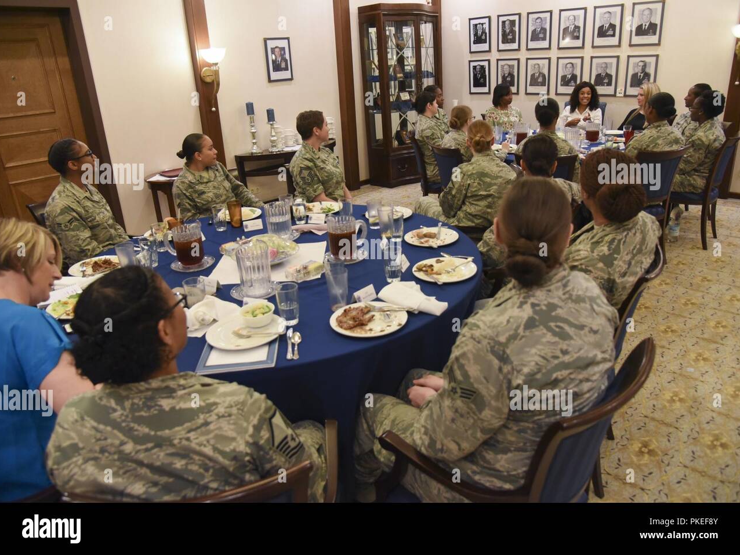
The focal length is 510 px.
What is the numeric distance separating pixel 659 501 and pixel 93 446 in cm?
203

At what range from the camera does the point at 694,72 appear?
17.8 ft

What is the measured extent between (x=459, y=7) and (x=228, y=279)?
6482 millimetres

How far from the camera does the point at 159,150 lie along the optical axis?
5.10 metres

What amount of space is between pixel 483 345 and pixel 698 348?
2.46 metres

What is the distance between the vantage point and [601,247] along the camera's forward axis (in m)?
1.95

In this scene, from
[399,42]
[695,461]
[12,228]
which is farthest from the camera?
[399,42]

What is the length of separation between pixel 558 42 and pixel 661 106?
2.95m

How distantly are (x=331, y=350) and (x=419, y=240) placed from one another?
3.35ft

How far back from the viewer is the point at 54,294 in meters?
2.14

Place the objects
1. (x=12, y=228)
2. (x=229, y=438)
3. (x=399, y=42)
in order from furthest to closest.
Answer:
1. (x=399, y=42)
2. (x=12, y=228)
3. (x=229, y=438)

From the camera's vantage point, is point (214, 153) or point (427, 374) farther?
point (214, 153)

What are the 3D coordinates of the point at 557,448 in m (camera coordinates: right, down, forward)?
(0.42, 0.38, 1.15)

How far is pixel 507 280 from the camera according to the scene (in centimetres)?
266

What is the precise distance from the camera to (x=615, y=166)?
2.07 m

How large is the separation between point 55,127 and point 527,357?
487cm

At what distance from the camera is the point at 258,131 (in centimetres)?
585

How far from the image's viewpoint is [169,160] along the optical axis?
17.1 ft

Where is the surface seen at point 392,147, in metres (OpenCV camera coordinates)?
(0.30, -1.73, 6.81)

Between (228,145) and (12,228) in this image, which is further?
(228,145)

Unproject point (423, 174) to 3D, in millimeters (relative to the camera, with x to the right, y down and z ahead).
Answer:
(522, -1000, 4973)

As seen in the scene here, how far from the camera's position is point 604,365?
1233mm

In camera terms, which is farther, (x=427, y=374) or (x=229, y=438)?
(x=427, y=374)
